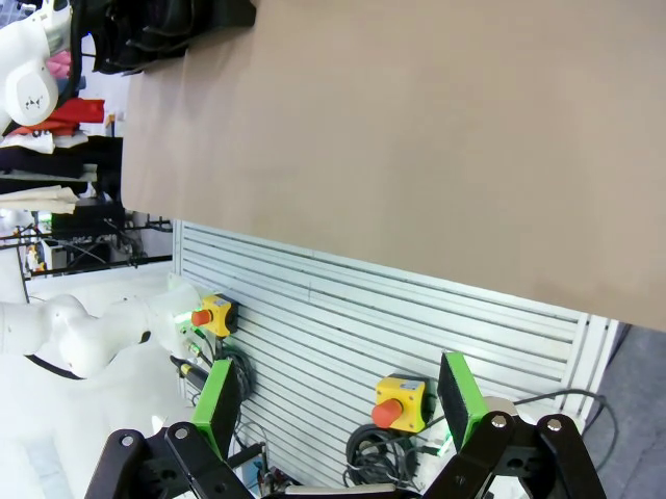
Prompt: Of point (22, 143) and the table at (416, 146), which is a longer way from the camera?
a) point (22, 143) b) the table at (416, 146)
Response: a) point (22, 143)

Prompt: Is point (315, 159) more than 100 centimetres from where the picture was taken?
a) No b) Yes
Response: a) No

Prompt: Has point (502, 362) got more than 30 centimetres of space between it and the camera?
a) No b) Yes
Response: b) Yes

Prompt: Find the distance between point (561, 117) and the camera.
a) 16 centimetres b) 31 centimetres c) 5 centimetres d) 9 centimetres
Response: b) 31 centimetres

